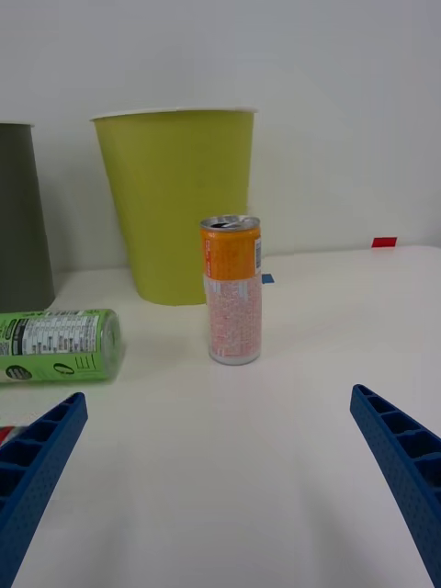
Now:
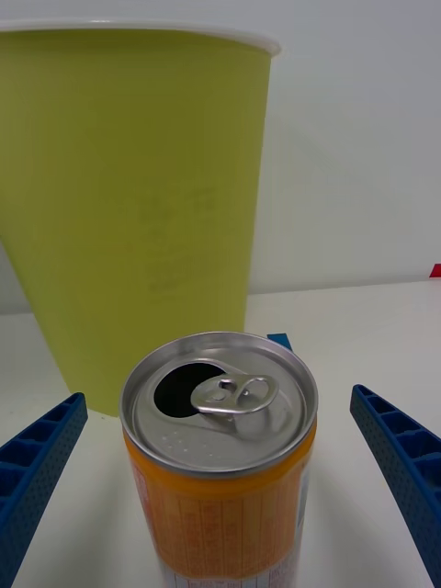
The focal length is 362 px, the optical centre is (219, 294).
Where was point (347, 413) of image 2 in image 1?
[301, 302]
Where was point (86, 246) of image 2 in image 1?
[167, 201]
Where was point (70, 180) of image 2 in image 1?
[164, 169]
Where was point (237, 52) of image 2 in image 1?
[237, 115]
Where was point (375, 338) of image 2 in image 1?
[326, 275]
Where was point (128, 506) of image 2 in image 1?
[184, 330]
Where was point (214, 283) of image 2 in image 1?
hidden
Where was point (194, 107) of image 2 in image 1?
[218, 138]
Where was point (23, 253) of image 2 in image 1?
[134, 207]
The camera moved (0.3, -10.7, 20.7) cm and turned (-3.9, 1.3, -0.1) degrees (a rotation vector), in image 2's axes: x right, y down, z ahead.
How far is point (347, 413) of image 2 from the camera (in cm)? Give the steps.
In image 1: (301, 302)
Lens distortion: small
Corrected for the turn = (301, 302) rotated by (3.9, -1.3, 0.1) degrees = (292, 278)
Parallax in y = 278 - 413 = -135 px
Pixels from centre = 278 - 294 = -16 px
Depth = (focal length · move down - pixels from centre · move ahead) / parallax = (362 · (-10.7) - (-16) · 20.7) / (-135) = (-3873.4 - (-331.2)) / (-135) = -3542.2 / (-135) = 26.2 cm
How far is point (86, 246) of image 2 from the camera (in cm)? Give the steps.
In image 1: (167, 201)
Lens distortion: small
Corrected for the turn = (167, 201) rotated by (3.9, -1.3, 0.1) degrees = (158, 174)
Parallax in x = 158 - 86 = 72 px
Pixels from centre = 158 - 219 = -61 px
Depth = (focal length · move right - pixels from centre · move ahead) / parallax = (362 · 0.3 - (-61) · 20.7) / 72 = (108.6 - (-1262.7)) / 72 = 1371.3 / 72 = 19.0 cm
